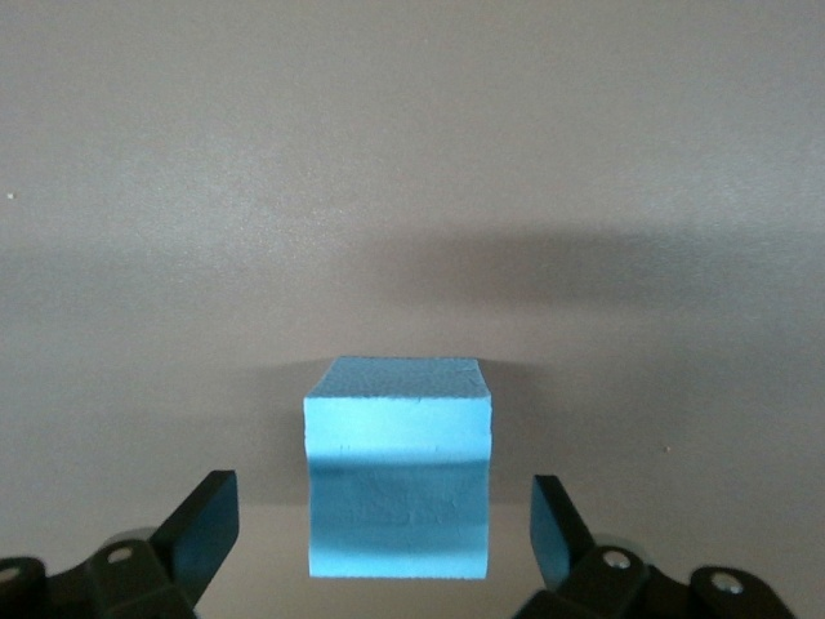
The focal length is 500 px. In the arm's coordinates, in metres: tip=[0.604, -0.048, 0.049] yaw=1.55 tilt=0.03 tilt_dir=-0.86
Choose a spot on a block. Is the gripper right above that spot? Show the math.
Block: at (398, 477)
Where the gripper would land: (385, 504)
Gap right in the image ≈ 0.006 m
Gap up in the image ≈ 0.016 m
Image right, in the arm's axes = (cos(yaw), sin(yaw)) = (cos(1.55), sin(1.55)) = (0.021, 1.000)
Image up, in the arm's axes = (-sin(yaw), cos(yaw)) = (-1.000, 0.021)
Move = gap right × image right + gap up × image up = 0.006 × (0.021, 1.000) + 0.016 × (-1.000, 0.021) = (-0.016, 0.006) m
Target = tip + move = (0.604, -0.048) + (-0.016, 0.006) = (0.588, -0.042) m
Distance to move = √((-0.016)² + 0.006²) = 0.017 m
Lined up (within 0.02 m)? 0.017 < 0.02, so yes
